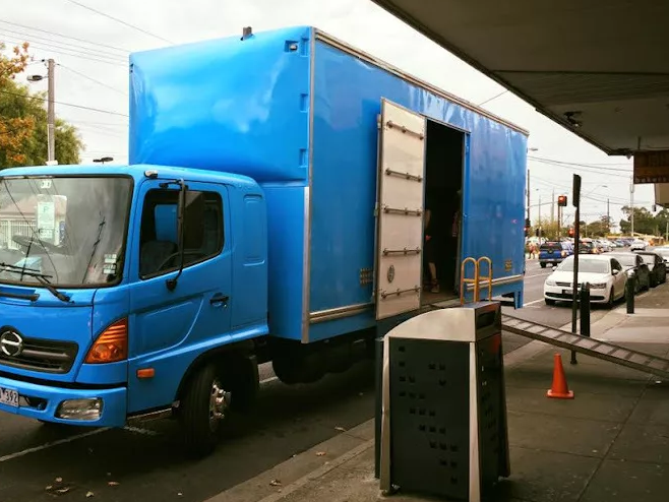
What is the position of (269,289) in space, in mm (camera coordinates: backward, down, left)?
(-6611, 379, 642)

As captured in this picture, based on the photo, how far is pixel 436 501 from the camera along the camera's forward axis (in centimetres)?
437

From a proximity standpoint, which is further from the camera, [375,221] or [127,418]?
[375,221]

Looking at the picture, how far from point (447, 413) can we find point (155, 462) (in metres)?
2.82

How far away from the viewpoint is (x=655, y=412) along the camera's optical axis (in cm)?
680

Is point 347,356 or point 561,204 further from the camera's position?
point 561,204

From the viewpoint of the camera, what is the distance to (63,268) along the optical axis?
5.14m

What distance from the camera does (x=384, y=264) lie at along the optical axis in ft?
24.9

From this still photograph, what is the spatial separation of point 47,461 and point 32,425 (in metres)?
1.20

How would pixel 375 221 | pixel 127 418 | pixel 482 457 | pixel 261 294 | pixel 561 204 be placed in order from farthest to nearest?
pixel 561 204 → pixel 375 221 → pixel 261 294 → pixel 127 418 → pixel 482 457

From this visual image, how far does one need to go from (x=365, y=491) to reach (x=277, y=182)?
3.14 m

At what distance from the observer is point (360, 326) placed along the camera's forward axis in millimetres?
7407

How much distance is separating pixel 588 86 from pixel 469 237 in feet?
8.96

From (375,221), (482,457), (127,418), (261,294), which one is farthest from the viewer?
(375,221)

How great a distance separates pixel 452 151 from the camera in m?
11.4

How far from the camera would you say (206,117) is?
6.80 meters

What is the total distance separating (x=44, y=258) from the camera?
206 inches

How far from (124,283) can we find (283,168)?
6.81ft

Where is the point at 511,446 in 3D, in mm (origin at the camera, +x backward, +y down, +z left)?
(-5623, 1660, -1505)

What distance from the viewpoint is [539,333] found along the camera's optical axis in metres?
8.42

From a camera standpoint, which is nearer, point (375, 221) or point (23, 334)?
point (23, 334)

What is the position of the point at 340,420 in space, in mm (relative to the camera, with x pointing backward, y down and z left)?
(-7272, 1852, -62)

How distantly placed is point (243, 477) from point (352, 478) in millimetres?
1052
